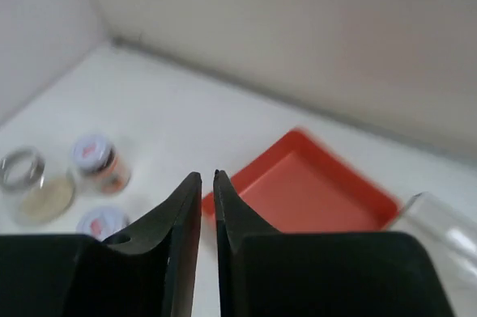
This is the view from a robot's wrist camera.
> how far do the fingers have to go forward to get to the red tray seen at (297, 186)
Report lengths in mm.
181 millimeters along the approach axis.
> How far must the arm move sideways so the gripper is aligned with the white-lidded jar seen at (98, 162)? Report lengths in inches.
It comes to 7 inches to the left.
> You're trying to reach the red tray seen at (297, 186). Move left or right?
Pretty sure it's right.
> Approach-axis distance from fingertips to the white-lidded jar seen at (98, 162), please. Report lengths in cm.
It's 19 centimeters.
